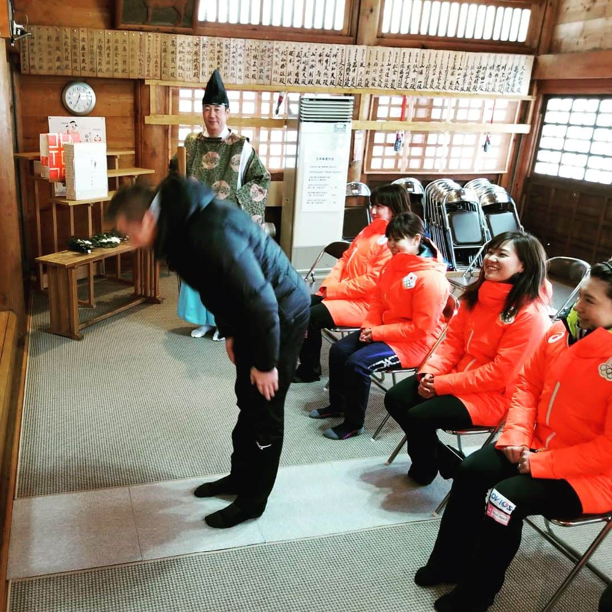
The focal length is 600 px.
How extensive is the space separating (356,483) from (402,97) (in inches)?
179

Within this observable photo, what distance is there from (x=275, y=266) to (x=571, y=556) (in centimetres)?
159

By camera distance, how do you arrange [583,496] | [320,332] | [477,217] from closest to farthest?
1. [583,496]
2. [320,332]
3. [477,217]

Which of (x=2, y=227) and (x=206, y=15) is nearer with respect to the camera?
(x=2, y=227)

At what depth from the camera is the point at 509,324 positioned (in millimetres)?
2494

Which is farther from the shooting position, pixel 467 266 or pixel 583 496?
pixel 467 266

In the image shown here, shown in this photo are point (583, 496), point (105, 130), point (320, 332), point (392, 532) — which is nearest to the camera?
point (583, 496)

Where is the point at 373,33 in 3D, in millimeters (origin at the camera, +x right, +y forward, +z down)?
(645, 5797, -2614)

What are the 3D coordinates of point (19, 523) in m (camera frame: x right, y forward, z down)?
(-1.10, 2.32, 0.84)

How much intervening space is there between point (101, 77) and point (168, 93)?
22.6 inches

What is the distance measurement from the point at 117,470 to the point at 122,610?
2.72 feet

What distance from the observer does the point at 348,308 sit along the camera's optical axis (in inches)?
140

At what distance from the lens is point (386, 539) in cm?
238

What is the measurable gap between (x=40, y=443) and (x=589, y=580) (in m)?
2.43

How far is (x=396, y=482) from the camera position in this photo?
2748 millimetres

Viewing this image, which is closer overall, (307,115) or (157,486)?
(157,486)

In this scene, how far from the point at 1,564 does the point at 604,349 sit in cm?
215

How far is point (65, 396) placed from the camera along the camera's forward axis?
10.9 ft

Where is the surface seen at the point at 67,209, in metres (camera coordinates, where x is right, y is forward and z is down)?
(-2.04, 5.17, -0.83)

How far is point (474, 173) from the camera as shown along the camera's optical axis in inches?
265

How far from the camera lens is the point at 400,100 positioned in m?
6.16

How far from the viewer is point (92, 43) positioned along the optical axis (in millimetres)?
4863

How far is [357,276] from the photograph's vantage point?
12.4 ft
